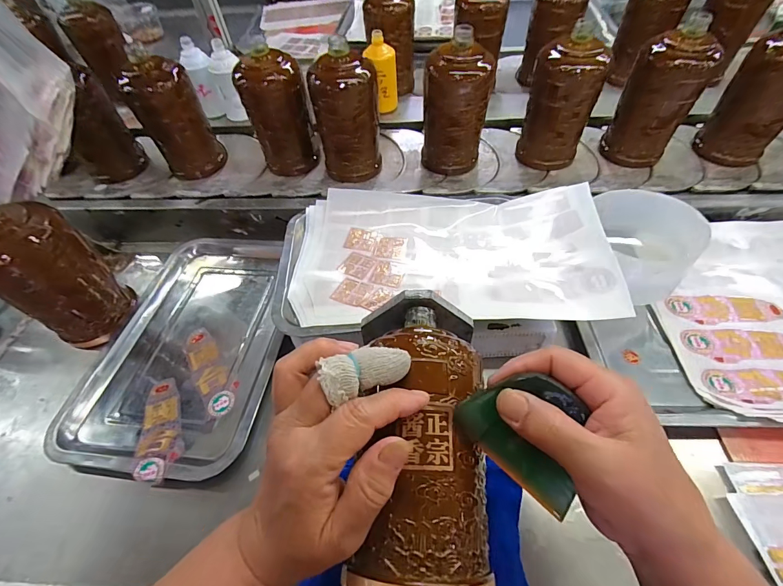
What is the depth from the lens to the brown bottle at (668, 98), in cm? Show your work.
Edge pixels: (709, 13), (612, 163)
True span across the line of sight ≈ 25.2 cm
Span in the image = √((709 − 612)² + (163 − 13)²) = 179 px
Focal length ≈ 360 px
Distance from the camera = focal length × true span / span in the image = 360 × 25.2 / 179 = 50.7 cm
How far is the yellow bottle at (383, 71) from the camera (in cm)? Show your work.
Edge pixels: (372, 30), (396, 109)
True span across the line of sight ≈ 14.3 cm
Span in the image = √((396 − 372)² + (109 − 30)²) = 83 px
Distance from the camera = focal length × true span / span in the image = 360 × 14.3 / 83 = 62.0 cm
